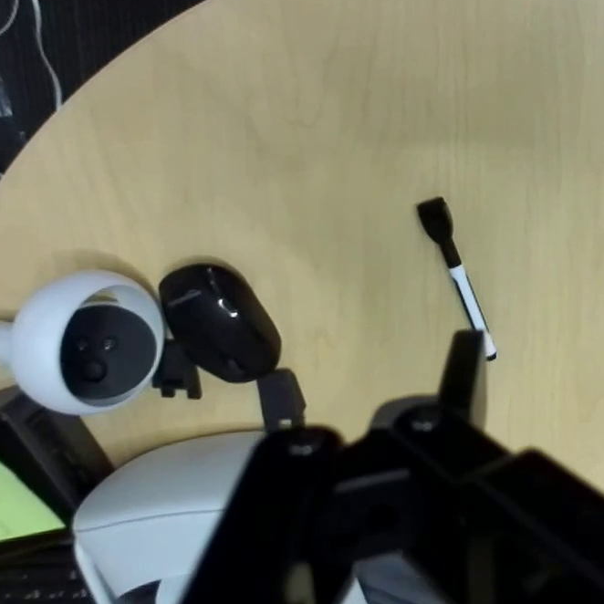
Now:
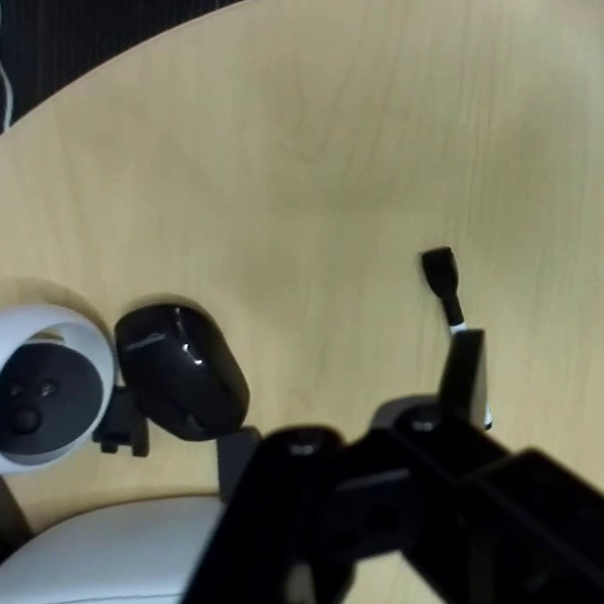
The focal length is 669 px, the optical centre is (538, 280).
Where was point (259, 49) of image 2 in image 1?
[255, 28]
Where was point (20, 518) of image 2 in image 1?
[101, 454]
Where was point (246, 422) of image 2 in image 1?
[280, 365]
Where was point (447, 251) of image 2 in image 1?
[440, 201]
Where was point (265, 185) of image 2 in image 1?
[273, 152]
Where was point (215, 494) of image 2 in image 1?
[261, 429]
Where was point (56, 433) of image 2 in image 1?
[120, 381]
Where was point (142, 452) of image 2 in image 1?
[196, 394]
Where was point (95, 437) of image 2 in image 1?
[154, 383]
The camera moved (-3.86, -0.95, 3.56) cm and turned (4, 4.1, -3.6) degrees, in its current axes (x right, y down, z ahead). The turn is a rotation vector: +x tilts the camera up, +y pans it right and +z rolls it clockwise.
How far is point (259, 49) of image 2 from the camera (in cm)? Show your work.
In image 1: (255, 28)
Lens distortion: small
With the camera's turn undone = (255, 28) rotated by (-4, -4.1, 3.6) degrees = (220, 54)
Parallax in x = 220 - 259 = -39 px
Pixels from centre = 220 - 538 = -318 px
Depth = (focal length × move right - pixels from centre × move ahead) / parallax = (669 × (-3.86) - (-318) × 3.56) / (-39) = (-2582.34 - (-1132.08)) / (-39) = -1450.26 / (-39) = 37.2 cm
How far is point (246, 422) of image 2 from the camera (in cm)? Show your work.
In image 1: (280, 365)
Lens distortion: small
With the camera's turn undone = (280, 365) rotated by (-4, -4.1, 3.6) degrees = (214, 398)
Parallax in x = 214 - 246 = -32 px
Pixels from centre = 214 - 538 = -324 px
Depth = (focal length × move right - pixels from centre × move ahead) / parallax = (669 × (-3.86) - (-324) × 3.56) / (-32) = (-2582.34 - (-1153.44)) / (-32) = -1428.9 / (-32) = 44.7 cm
